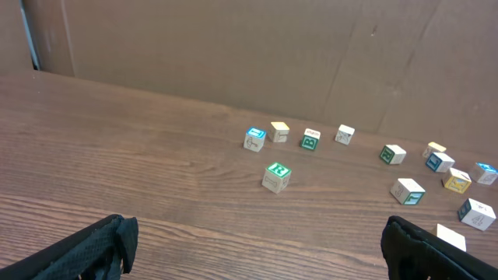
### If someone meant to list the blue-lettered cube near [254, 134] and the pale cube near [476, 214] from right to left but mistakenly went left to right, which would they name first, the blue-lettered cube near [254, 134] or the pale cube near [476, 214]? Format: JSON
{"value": "the blue-lettered cube"}

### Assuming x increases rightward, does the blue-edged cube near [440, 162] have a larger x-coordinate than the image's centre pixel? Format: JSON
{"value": "yes"}

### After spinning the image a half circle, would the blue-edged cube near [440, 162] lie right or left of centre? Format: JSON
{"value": "left"}

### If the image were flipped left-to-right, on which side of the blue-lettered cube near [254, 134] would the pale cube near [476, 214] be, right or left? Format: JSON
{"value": "left"}

